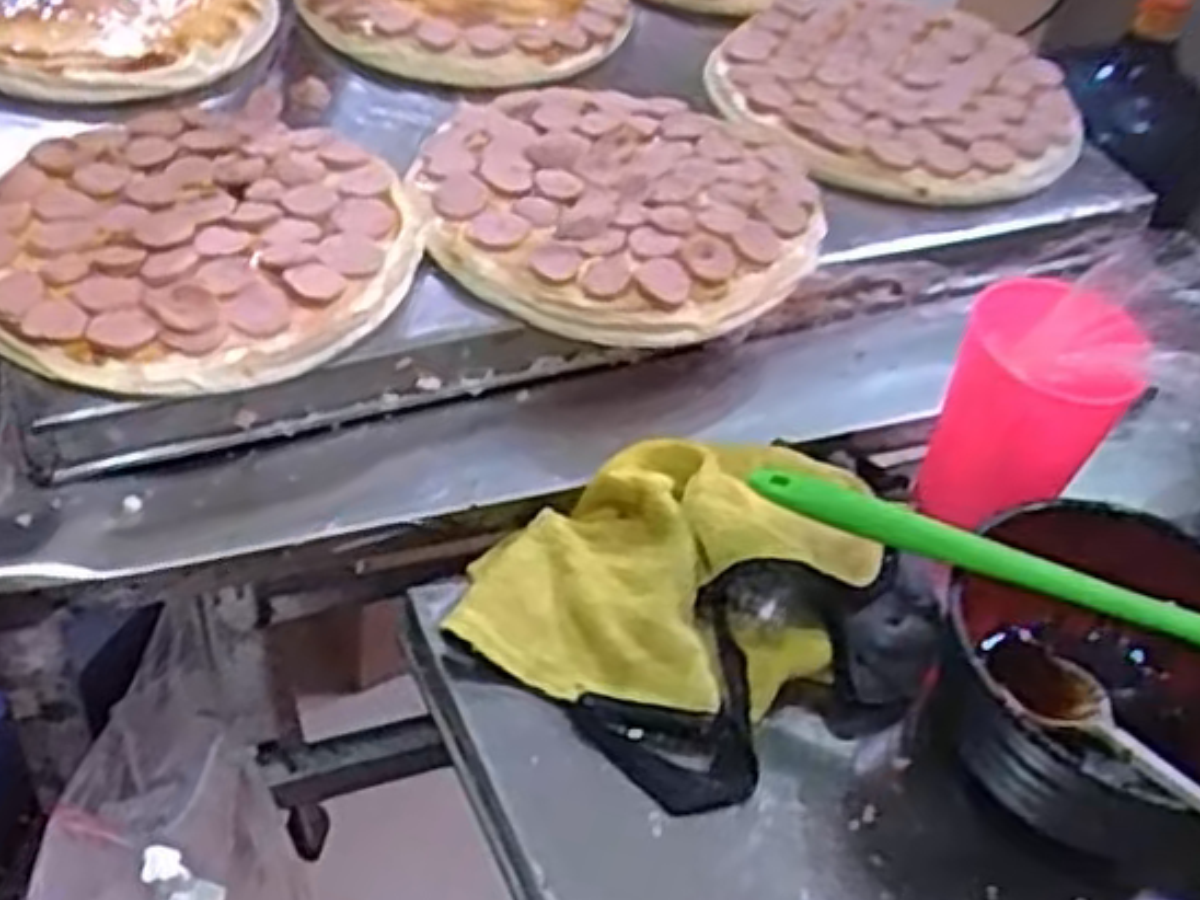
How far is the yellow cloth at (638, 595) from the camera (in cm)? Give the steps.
Opposite edges: (491, 549), (864, 587)
Real size ≈ 15.4 cm
Apparent size = √((864 − 491)² + (587 − 549)²) = 375 px
Focal length ≈ 1350 px
Distance from the camera = focal length × real size / apparent size = 1350 × 15.4 / 375 = 55.4 cm
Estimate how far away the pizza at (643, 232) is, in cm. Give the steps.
Opposite edges: (406, 177), (827, 230)
Real size ≈ 20.6 cm
Apparent size = √((827 − 406)² + (230 − 177)²) = 424 px
Distance from the camera = focal length × real size / apparent size = 1350 × 20.6 / 424 = 65.6 cm
